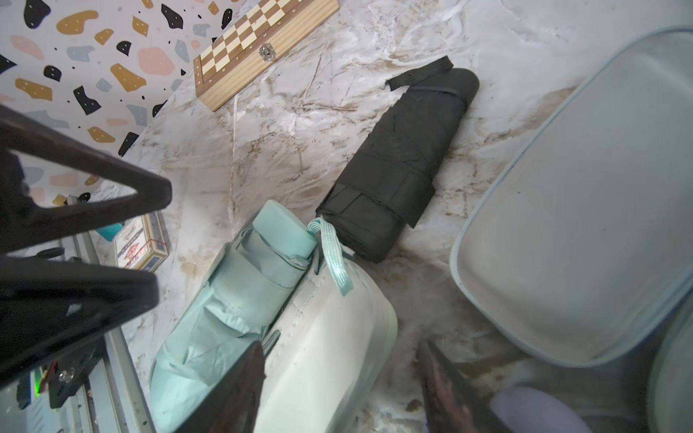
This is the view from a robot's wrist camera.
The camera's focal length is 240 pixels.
<question>How far back from the lens is the card box near (141, 247)?</question>
<answer>28.7 cm</answer>
<question>How far is the point at (297, 98) from me, looking through this camera?</question>
<answer>30.6 cm</answer>
<question>how far away is the point at (534, 206) from the camera in this shot</question>
<answer>15.6 cm</answer>
<question>farther from camera: the point at (213, 332) or the point at (300, 282)?</question>
<answer>the point at (300, 282)</answer>
<question>How far into the scene is the black umbrella near (397, 165), counting from the camera?</question>
<answer>16.8 cm</answer>
<question>Depth comparison between the point at (138, 398) and the point at (515, 256): which is farther?</question>
<answer>the point at (138, 398)</answer>
<question>Guess how far the point at (308, 130) is from the lens.</question>
<answer>27.5 cm</answer>
<question>How long would a straight line from the card box near (141, 247) to the black umbrella near (397, 165) be?</question>
<answer>30.8 cm</answer>
